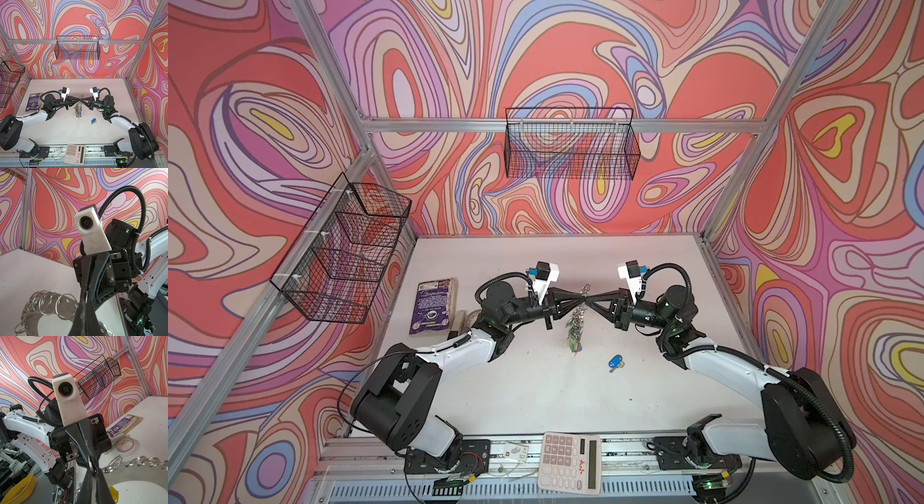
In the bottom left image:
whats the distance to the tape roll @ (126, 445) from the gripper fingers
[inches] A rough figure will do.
about 17 in
